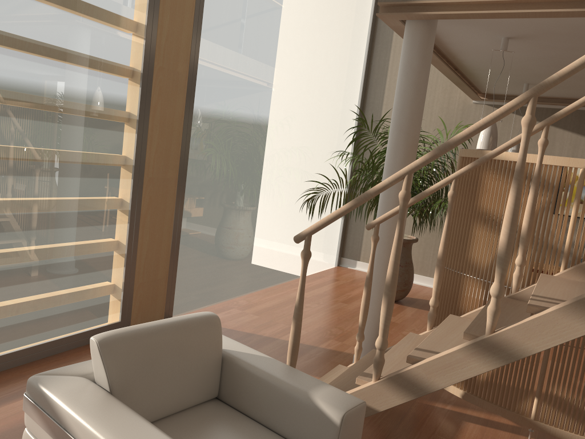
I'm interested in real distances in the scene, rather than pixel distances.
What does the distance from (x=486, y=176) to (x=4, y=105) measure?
2.77 metres

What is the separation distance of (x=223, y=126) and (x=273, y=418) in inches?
115

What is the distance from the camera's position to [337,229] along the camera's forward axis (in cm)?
695

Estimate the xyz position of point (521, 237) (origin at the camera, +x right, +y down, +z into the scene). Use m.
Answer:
(1.24, 0.10, 2.74)

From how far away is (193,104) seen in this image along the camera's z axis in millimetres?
3998

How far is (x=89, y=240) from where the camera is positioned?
132 inches

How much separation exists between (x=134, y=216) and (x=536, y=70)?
366cm

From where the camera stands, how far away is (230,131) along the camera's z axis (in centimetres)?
449

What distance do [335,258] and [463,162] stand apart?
3953 mm

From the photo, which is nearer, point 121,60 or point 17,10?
point 17,10

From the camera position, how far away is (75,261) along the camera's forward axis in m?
3.28

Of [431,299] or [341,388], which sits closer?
[341,388]

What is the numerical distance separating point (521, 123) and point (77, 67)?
2512 millimetres

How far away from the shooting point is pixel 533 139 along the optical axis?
233 inches

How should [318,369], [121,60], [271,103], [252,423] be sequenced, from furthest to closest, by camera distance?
[271,103] > [318,369] > [121,60] > [252,423]

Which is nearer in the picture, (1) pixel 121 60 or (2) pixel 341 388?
(2) pixel 341 388

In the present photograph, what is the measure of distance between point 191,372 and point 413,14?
2429mm

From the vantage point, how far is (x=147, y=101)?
3.58 meters

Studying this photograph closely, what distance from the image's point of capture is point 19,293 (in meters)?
2.98

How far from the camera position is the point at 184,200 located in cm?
409

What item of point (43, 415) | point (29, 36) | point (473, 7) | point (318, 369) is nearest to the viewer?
point (43, 415)

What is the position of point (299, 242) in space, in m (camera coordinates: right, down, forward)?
(0.03, 0.11, 2.36)

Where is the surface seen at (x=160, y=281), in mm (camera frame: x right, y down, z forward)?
(-1047, 491, 4013)
